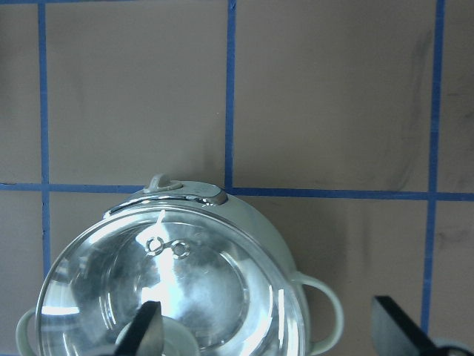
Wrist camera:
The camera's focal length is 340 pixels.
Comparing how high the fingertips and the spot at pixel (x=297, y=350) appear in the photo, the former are higher.
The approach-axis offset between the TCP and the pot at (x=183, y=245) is 22.4 cm.
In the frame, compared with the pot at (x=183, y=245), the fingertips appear lower.
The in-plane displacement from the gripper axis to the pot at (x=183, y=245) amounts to 7.5 cm to the left and 3.8 cm down.
